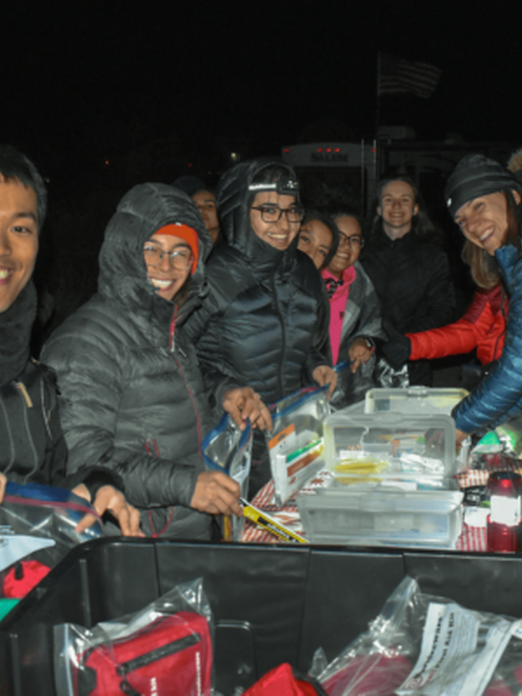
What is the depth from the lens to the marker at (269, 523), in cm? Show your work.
Opposite edges: (240, 502), (306, 542)
Real size across the view ≈ 23.4 cm
Size in pixels = √((306 − 240)² + (542 − 502)²) = 77 px
Focal length ≈ 740 px
Distance = focal length × real size ÷ size in pixels = 740 × 23.4 ÷ 77 = 224.9 cm
